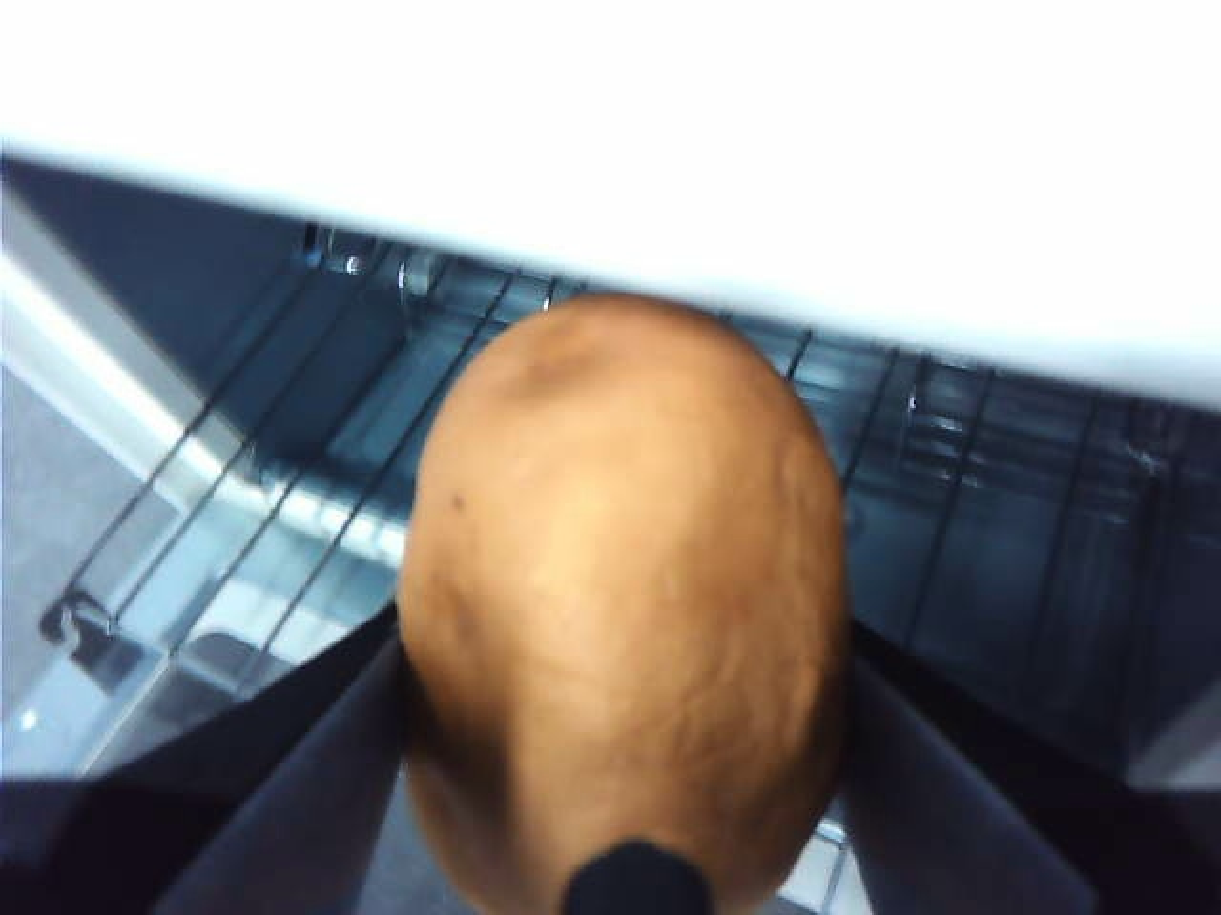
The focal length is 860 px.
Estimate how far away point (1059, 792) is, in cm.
8.0
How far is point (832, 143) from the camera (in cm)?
6.6
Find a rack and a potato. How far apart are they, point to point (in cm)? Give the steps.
Rack: at (243, 557), depth ≈ 25.6 cm
Potato: at (620, 593), depth ≈ 8.4 cm
Difference across the image ≈ 11.4 cm
Depth difference = 25.6 - 8.4 = 17.2 cm
Total distance = √(difference across the image² + depth difference²) = √(11.4² + 17.2²) = 20.6 cm
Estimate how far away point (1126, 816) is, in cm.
6.6
